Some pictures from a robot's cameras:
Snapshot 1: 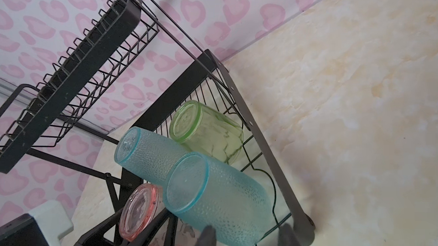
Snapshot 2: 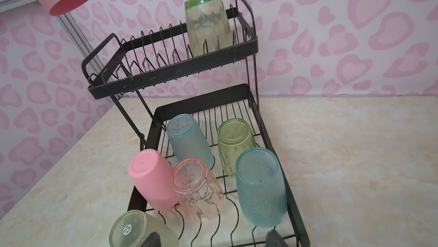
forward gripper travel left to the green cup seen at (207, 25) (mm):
281
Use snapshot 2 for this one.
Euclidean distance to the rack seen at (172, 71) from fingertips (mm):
229
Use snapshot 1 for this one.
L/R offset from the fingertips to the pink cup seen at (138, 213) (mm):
left 131
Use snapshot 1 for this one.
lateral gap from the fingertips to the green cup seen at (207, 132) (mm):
left 53
